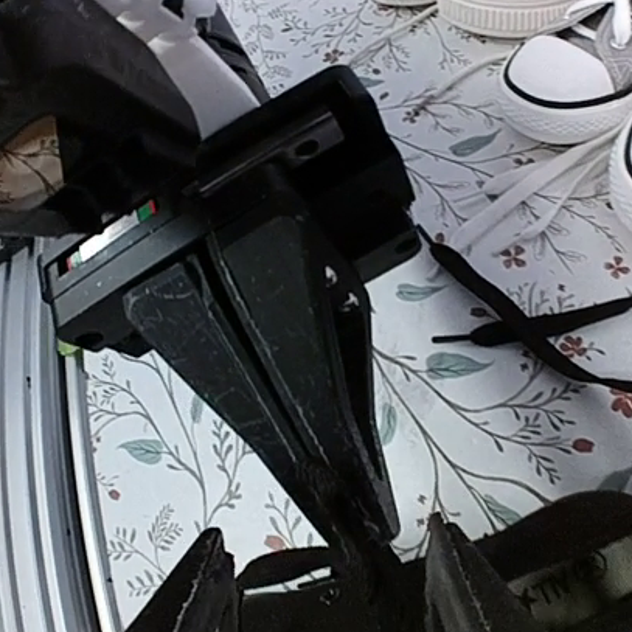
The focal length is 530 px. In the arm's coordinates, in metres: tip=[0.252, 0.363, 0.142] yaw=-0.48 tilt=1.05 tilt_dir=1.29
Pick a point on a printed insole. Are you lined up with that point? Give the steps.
Printed insole: at (562, 593)
Where the gripper would land if lowered vertically: (351, 553)
Error right in the image: about 0.052 m
Error up in the image: about -0.019 m
Image right, in the arm's axes = (cos(yaw), sin(yaw)) = (cos(-0.48), sin(-0.48)) = (0.887, -0.462)
Image up, in the arm's axes = (-sin(yaw), cos(yaw)) = (0.462, 0.887)
Move = error right * image right + error up * image up = 0.052 * (0.887, -0.462) + (-0.019) * (0.462, 0.887) = (0.037, -0.041) m
New position = tip + move = (0.252, 0.363) + (0.037, -0.041) = (0.289, 0.322) m
Length of the move = sqrt(0.037^2 + (-0.041)^2) = 0.055 m
Lined up (within 0.02 m)? 0.055 >= 0.02, so no
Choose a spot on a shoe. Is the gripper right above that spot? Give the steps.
Shoe: at (576, 79)
Where the gripper would land if lowered vertically: (351, 553)
Error right in the image: about 0.118 m
Error up in the image: about 0.221 m
Image right, in the arm's axes = (cos(yaw), sin(yaw)) = (cos(-0.48), sin(-0.48)) = (0.887, -0.462)
Image up, in the arm's axes = (-sin(yaw), cos(yaw)) = (0.462, 0.887)
Move = error right * image right + error up * image up = 0.118 * (0.887, -0.462) + 0.221 * (0.462, 0.887) = (0.207, 0.142) m
New position = tip + move = (0.252, 0.363) + (0.207, 0.142) = (0.459, 0.505) m
Length of the move = sqrt(0.207^2 + 0.142^2) = 0.251 m
Lined up (within 0.02 m)? 0.251 >= 0.02, so no
